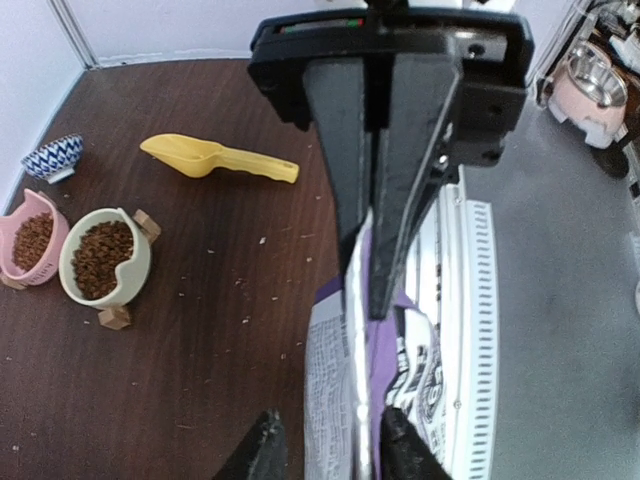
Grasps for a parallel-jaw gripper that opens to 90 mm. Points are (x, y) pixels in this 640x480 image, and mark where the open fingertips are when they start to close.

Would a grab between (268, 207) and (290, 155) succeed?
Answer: No

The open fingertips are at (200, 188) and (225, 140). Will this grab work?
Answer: Yes

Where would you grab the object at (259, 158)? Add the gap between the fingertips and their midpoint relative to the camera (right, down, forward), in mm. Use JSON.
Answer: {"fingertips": [[189, 186], [214, 136]], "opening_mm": 89, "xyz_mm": [-177, -126, 439]}

